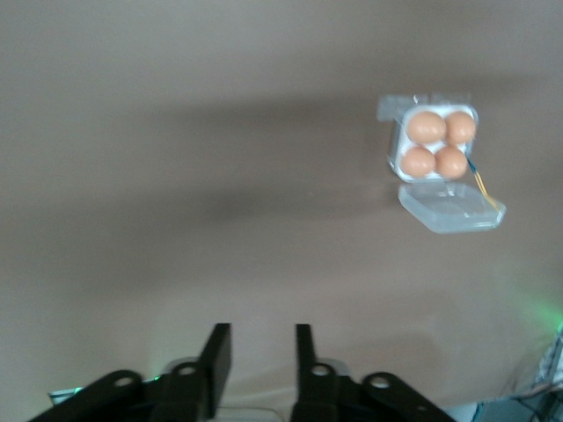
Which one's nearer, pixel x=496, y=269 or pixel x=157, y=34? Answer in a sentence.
Looking at pixel x=496, y=269 and pixel x=157, y=34, what sits nearer the lens is pixel x=157, y=34.
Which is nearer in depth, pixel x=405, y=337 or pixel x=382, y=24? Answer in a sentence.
Measured from the camera, the closer of pixel x=405, y=337 and pixel x=382, y=24 is pixel x=382, y=24.
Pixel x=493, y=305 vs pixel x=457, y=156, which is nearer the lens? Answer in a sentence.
Of pixel x=493, y=305 and pixel x=457, y=156, the camera is closer to pixel x=457, y=156.
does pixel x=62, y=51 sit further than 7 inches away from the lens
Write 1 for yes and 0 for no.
1
